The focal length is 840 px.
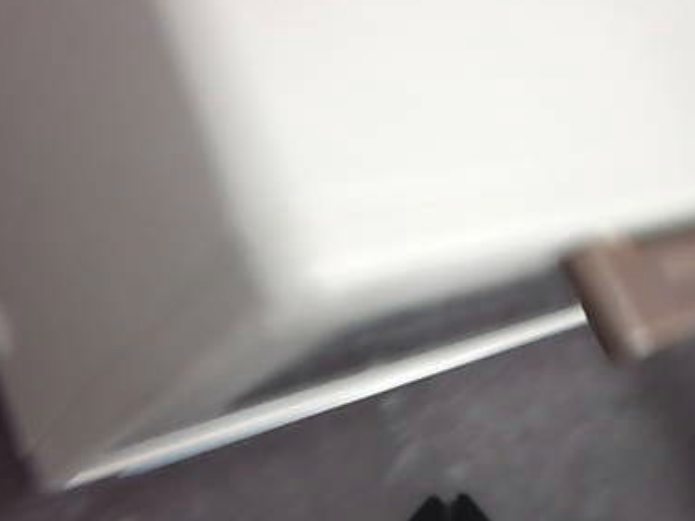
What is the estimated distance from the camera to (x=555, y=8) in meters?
0.183

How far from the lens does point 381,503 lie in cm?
34.9

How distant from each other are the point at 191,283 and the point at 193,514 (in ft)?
0.621

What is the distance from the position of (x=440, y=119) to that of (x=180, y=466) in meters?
0.206

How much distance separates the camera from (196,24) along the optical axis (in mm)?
133

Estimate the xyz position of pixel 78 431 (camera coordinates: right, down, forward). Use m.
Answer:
(-0.066, 0.042, 0.215)

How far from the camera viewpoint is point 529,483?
0.391 metres

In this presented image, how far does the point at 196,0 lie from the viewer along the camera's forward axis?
0.440 ft

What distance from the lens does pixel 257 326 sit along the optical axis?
0.142 meters

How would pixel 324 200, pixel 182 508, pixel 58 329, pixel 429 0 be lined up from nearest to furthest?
pixel 324 200, pixel 429 0, pixel 58 329, pixel 182 508

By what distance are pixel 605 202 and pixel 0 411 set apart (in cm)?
21.7

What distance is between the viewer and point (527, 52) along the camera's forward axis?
17.1cm

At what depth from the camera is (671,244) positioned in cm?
19.4

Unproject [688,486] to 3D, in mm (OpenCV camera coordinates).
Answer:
(190, 127, 445)

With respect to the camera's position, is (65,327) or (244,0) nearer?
(244,0)

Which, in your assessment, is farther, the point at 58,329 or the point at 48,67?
the point at 58,329

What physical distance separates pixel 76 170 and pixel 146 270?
0.098ft

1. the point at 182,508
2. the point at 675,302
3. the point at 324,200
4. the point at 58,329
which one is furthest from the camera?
the point at 182,508

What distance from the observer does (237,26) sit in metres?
0.136

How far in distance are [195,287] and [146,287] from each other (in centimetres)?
2.0

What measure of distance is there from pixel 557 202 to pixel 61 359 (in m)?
0.123

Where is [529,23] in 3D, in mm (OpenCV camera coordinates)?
(38, -50, 176)
